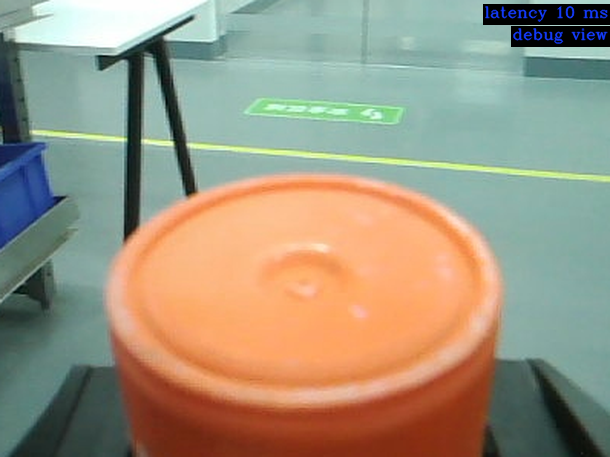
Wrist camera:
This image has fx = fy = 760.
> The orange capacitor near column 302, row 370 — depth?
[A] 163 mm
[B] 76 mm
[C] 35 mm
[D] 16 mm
[B] 76 mm
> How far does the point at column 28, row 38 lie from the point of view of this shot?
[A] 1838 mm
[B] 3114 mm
[A] 1838 mm
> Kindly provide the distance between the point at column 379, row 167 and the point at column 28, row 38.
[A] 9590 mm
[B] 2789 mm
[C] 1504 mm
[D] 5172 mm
[C] 1504 mm
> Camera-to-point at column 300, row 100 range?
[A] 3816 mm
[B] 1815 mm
[A] 3816 mm
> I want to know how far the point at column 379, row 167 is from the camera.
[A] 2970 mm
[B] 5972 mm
[A] 2970 mm
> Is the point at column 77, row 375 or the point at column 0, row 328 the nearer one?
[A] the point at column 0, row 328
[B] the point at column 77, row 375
[B] the point at column 77, row 375
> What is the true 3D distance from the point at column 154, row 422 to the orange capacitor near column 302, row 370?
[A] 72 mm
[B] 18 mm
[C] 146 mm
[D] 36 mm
[B] 18 mm
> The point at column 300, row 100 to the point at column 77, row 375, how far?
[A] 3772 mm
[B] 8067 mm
[A] 3772 mm
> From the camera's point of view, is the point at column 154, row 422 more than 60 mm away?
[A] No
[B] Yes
[B] Yes
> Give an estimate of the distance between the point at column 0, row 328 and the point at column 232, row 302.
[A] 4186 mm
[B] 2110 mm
[B] 2110 mm
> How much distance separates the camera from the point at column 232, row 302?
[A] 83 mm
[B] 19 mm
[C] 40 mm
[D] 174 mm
[A] 83 mm
